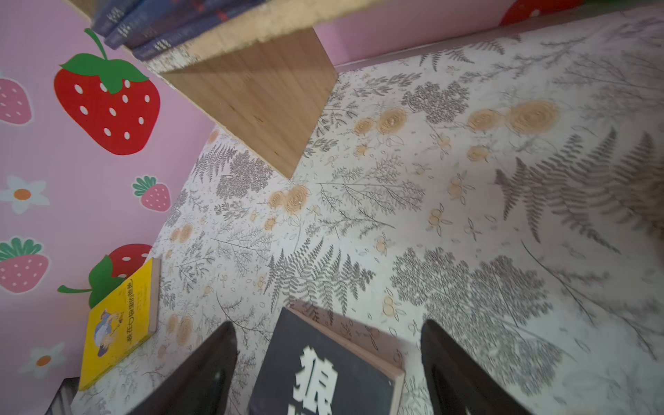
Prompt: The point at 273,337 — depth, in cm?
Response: The depth is 26.5 cm.

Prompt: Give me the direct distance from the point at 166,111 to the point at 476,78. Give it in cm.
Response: My estimate is 65.6 cm.

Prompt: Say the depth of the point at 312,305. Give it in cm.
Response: It's roughly 27.5 cm from the lens.

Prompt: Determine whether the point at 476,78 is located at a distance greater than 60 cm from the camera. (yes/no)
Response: no

